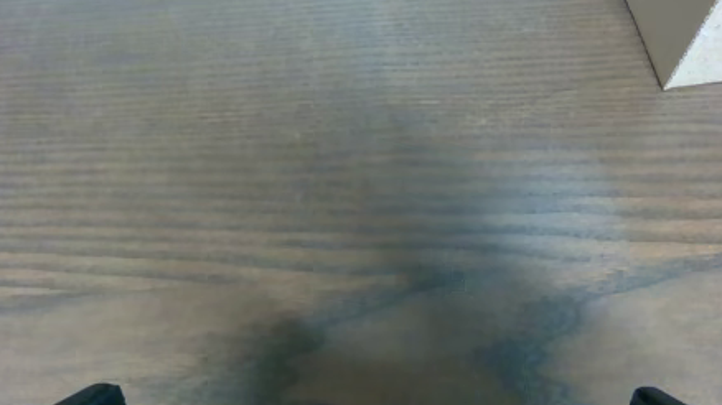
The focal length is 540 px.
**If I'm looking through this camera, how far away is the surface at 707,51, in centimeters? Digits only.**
20.5

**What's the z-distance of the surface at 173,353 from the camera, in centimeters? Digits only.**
19.3

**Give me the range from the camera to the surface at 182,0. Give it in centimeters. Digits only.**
28.0

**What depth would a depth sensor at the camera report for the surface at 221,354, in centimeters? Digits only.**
19.1

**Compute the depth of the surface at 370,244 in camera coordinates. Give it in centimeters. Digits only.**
20.5

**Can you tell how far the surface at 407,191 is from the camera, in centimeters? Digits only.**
21.3

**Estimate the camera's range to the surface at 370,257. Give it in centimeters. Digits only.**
20.2

